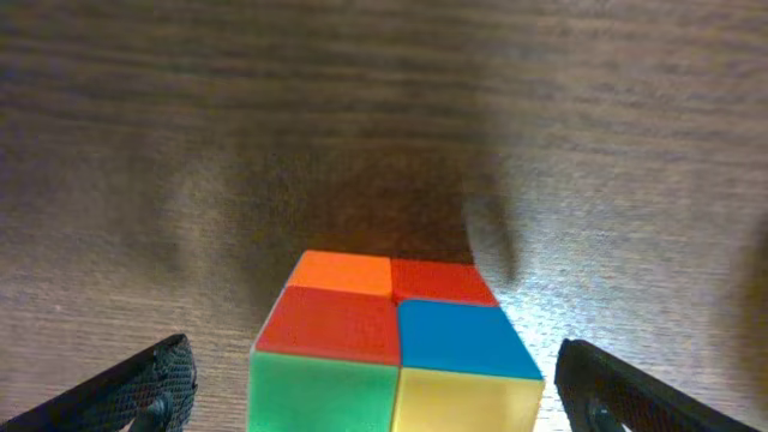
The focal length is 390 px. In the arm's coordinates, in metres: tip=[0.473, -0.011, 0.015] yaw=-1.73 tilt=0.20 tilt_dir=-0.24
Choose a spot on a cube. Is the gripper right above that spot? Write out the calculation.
Cube: pixel (396, 359)
Spot straight below the gripper: (379, 315)
Error right in the image ≈ 0.002 m
Error up in the image ≈ 0.018 m (measured in the arm's xy plane; from this camera angle, the point appears below the landing spot)
Image right, in the arm's axes = (cos(yaw), sin(yaw)) = (cos(-1.73), sin(-1.73)) = (-0.159, -0.987)
Image up, in the arm's axes = (-sin(yaw), cos(yaw)) = (0.987, -0.159)
Move = error right × image right + error up × image up = 0.002 × (-0.159, -0.987) + 0.018 × (0.987, -0.159) = (0.017, -0.005) m
Goal = tip + move = (0.473, -0.011) + (0.017, -0.005) = (0.490, -0.016) m
Distance to move = √(0.017² + (-0.005)²) = 0.018 m
Lined up (within 0.02 m)? 0.018 < 0.02, so yes
